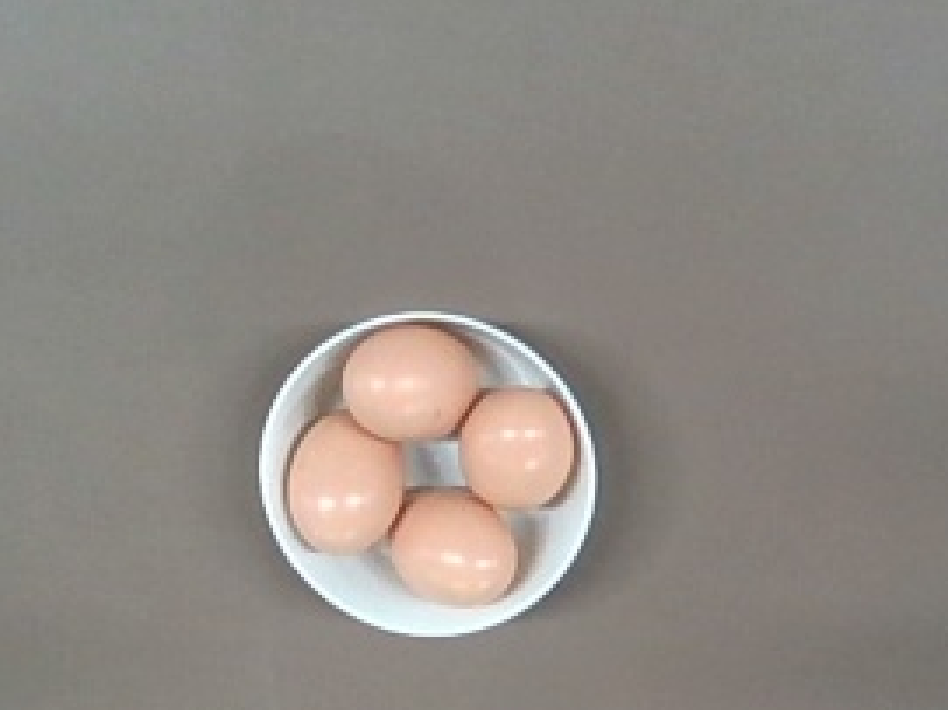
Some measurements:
the egg at (341,487) grasp width: 3.9 centimeters
